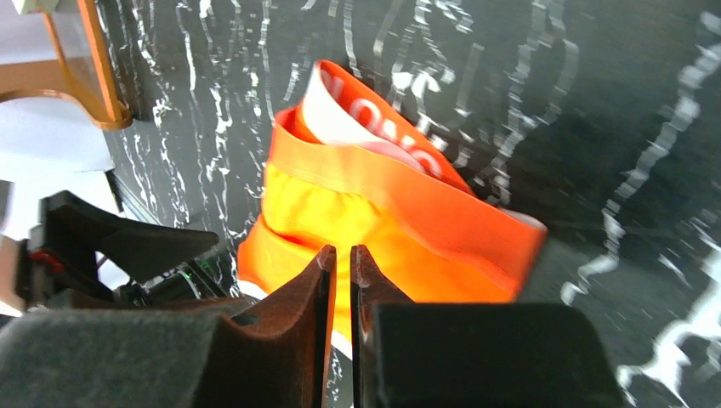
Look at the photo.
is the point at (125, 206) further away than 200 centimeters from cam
no

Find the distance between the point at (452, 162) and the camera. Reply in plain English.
Approximately 17 centimeters.

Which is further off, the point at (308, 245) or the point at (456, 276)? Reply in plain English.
The point at (308, 245) sits farther back.

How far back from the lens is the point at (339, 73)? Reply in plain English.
Estimated at 19 centimeters.

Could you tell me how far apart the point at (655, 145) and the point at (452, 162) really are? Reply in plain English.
Estimated: 7 centimeters.

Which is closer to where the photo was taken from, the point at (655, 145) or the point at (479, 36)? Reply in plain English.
Looks like the point at (655, 145).

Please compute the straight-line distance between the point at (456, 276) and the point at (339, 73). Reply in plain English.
Best guess: 12 centimeters.

